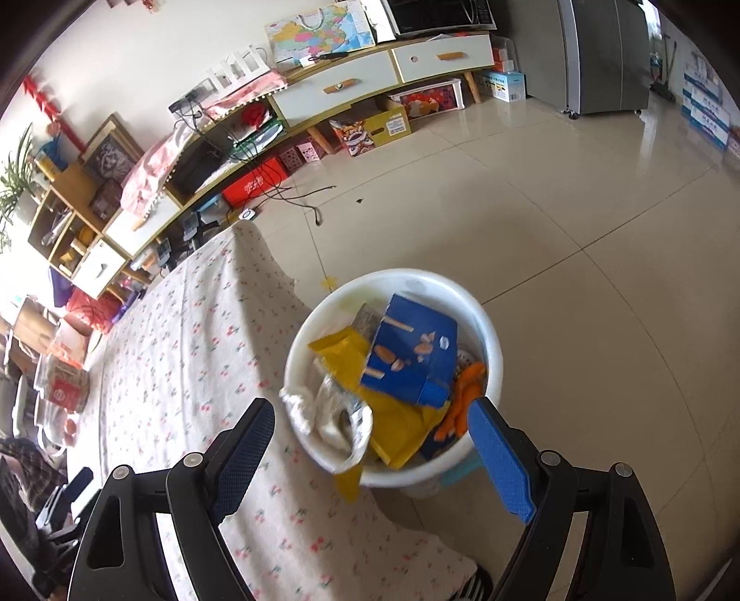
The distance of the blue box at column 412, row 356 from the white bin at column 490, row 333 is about 0.064 m.
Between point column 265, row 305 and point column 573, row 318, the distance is 0.560 m.
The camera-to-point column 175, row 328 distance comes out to 0.328 m.
